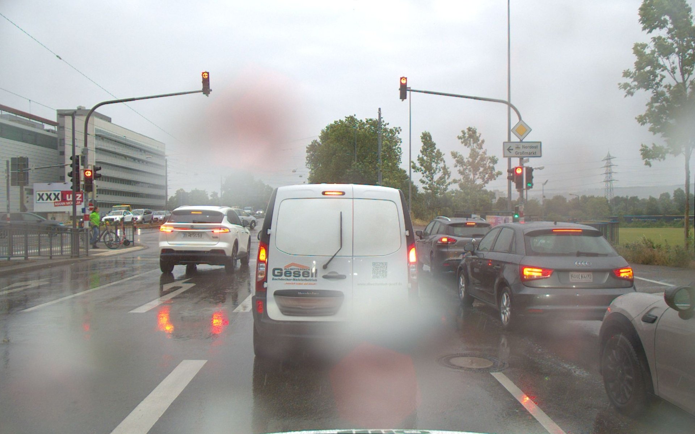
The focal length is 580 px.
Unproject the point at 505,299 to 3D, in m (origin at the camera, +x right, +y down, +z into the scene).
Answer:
(2.02, 1.08, 7.72)

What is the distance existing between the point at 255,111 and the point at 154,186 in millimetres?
9188

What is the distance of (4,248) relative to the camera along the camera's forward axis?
48.5 ft

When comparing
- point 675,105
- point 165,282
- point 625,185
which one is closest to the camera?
point 165,282

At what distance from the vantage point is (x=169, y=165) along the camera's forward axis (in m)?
14.0

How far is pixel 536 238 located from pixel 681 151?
11774 millimetres

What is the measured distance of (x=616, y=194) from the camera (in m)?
22.2

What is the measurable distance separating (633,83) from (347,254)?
49.9ft

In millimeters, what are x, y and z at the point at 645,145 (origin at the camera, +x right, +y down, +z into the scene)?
(9037, -2012, 18036)

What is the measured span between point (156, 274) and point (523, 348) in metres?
9.69

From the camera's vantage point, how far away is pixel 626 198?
22.1 metres

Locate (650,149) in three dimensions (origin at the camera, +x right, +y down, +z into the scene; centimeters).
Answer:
(919, -190, 1807)

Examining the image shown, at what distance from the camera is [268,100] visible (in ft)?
18.7

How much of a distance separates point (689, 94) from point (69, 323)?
73.7ft

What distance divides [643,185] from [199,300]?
16.9 m

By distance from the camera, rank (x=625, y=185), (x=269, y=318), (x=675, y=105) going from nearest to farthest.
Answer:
(x=269, y=318) < (x=675, y=105) < (x=625, y=185)

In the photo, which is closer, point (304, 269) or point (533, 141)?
point (304, 269)

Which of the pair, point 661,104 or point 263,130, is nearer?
point 263,130

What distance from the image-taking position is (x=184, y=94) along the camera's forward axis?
22.9 meters

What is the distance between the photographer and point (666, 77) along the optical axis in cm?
1695

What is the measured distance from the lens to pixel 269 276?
575 centimetres

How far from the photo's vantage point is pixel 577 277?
288 inches

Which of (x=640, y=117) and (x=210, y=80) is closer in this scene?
(x=640, y=117)
